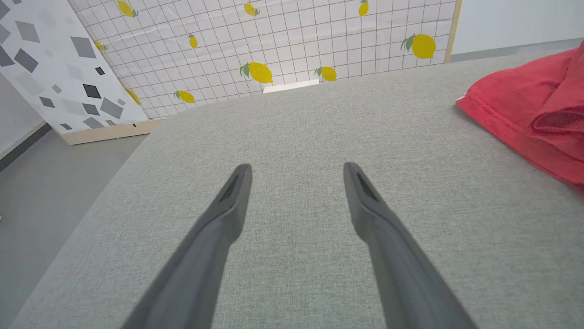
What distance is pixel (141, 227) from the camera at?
I'd estimate 23.9 cm.
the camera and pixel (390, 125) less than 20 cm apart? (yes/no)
No
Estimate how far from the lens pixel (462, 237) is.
The depth is 16.5 cm.
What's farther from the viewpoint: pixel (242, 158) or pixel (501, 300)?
That would be pixel (242, 158).
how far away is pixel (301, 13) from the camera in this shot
73.1 cm, roughly.
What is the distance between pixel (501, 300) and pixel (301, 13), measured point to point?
That's roughly 83.4 cm.
